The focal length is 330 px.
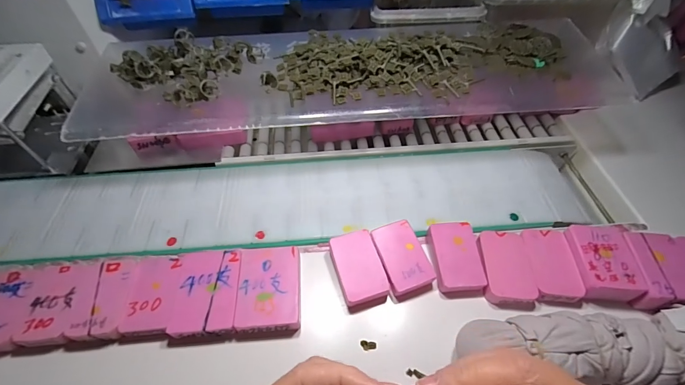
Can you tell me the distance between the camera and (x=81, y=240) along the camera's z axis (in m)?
0.362

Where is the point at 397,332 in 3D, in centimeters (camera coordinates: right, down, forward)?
(5.1, 13.1, 31.1)

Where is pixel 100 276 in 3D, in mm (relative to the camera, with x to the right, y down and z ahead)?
(-236, 82, 320)

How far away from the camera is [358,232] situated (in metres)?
0.346

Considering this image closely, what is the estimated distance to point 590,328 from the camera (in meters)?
0.264

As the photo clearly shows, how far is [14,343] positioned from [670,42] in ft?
2.873

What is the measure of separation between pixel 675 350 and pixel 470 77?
11.79 inches

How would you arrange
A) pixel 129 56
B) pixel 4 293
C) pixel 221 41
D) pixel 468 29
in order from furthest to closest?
pixel 468 29, pixel 221 41, pixel 129 56, pixel 4 293

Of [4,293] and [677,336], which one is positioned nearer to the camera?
[677,336]

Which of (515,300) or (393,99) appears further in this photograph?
(393,99)

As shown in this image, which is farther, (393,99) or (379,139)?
(379,139)

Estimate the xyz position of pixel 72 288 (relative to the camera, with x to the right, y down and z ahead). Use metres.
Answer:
(-0.259, 0.092, 0.314)

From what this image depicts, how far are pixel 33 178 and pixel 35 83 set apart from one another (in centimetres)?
11.9

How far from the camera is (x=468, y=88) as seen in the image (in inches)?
14.51

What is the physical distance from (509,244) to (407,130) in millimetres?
202

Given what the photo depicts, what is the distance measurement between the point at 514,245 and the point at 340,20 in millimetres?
485

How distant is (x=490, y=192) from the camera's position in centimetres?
39.3

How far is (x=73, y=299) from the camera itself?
1.009 feet

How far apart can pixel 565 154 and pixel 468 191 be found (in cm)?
18.6

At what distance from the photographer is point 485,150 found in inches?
17.52

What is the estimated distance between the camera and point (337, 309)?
12.70 inches

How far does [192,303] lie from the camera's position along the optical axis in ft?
1.006

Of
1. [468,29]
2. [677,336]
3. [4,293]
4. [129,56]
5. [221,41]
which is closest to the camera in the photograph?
[677,336]
